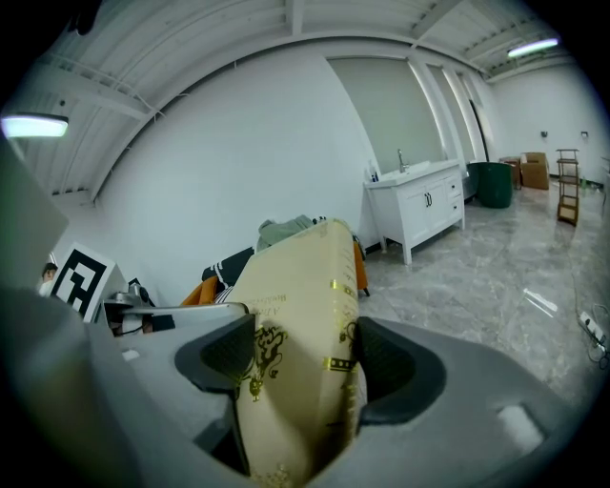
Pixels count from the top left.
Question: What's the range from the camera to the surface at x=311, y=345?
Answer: roughly 72mm

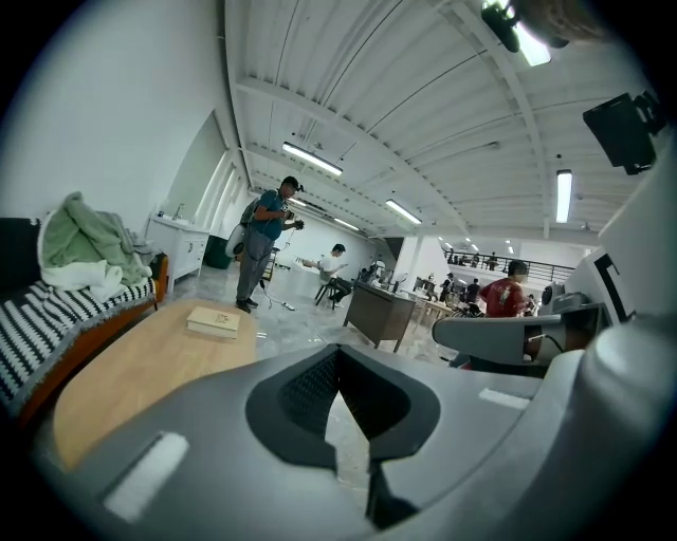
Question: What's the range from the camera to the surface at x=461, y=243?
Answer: roughly 3704mm

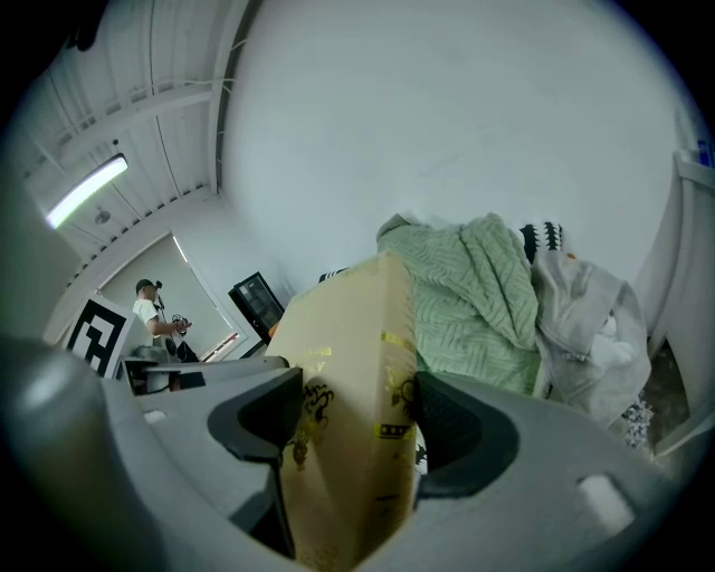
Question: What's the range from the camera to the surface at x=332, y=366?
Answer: roughly 93mm

